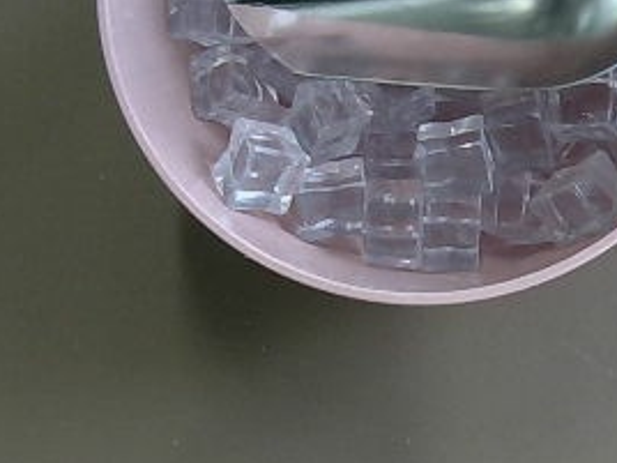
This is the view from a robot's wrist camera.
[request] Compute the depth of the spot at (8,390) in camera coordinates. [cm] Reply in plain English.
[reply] The camera is 43.1 centimeters from the spot at (8,390).
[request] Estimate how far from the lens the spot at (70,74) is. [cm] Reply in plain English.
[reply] Around 44.6 centimeters.
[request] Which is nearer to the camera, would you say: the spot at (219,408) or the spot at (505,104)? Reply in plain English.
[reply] Going with the spot at (505,104).
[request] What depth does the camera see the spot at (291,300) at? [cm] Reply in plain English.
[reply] 41.4 centimeters.
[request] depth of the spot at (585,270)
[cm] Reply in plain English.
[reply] Around 39.3 centimeters.
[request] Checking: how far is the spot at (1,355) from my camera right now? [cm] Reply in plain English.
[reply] Roughly 43.4 centimeters.
